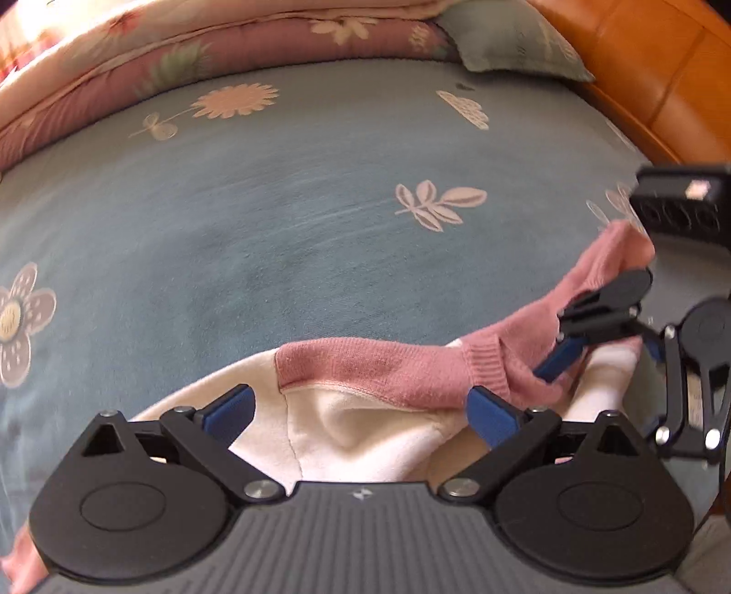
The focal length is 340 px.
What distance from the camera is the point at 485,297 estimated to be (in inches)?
11.82

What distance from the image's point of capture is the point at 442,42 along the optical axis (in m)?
0.608

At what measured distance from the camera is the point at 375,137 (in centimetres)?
40.7

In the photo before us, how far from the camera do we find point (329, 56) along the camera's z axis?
0.570 m

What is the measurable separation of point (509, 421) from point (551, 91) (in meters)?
0.931

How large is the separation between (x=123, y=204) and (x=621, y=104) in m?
1.089

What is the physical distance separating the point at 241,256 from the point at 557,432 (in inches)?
10.91

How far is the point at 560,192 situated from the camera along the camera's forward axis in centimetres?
41.0

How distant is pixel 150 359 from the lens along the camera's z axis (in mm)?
231

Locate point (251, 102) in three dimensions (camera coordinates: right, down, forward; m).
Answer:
(-0.172, -0.320, 0.435)

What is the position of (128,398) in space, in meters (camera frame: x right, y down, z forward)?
(-0.182, 0.068, 0.212)

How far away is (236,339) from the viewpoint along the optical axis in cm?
25.1

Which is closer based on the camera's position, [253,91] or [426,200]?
[426,200]

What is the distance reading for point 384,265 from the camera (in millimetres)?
304

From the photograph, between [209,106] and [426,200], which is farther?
[209,106]

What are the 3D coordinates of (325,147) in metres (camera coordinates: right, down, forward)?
(-0.046, -0.199, 0.383)

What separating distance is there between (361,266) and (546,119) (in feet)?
1.843

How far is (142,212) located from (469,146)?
42.5 cm

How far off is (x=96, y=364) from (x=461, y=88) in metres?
0.708

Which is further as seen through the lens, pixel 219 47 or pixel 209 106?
pixel 219 47

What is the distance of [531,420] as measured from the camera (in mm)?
88

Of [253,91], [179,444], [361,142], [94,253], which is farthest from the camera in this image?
[253,91]

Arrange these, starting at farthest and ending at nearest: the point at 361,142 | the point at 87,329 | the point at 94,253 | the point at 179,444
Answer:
1. the point at 361,142
2. the point at 94,253
3. the point at 87,329
4. the point at 179,444
